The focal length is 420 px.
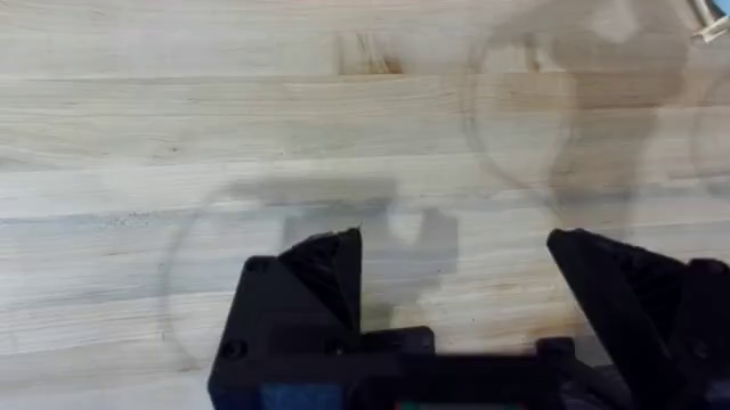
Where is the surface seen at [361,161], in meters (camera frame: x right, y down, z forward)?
(-0.001, -0.053, 0.462)

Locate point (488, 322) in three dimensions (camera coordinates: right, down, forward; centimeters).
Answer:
(14.8, 13.3, 48.5)

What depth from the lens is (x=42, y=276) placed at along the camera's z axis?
1.382 ft

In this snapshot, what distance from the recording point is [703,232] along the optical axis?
1.706 feet

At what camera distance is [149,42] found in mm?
430

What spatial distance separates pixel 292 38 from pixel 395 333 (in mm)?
344

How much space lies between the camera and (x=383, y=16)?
1.515ft

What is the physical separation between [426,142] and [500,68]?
4.88 inches

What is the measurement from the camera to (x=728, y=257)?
524 millimetres

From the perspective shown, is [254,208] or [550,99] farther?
[550,99]

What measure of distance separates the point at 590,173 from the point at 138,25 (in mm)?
530

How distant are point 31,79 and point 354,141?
33.1cm

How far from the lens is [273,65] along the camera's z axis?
447mm

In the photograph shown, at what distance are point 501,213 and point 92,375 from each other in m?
0.474

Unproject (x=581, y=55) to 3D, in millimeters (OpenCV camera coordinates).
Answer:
(261, -183, 493)

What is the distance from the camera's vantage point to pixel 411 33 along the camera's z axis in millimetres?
466

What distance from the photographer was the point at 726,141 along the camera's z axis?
522mm

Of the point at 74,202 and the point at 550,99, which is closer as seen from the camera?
the point at 74,202

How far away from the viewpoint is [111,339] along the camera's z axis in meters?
0.431

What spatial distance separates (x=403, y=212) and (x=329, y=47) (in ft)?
0.655

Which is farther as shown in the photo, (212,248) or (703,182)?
(703,182)
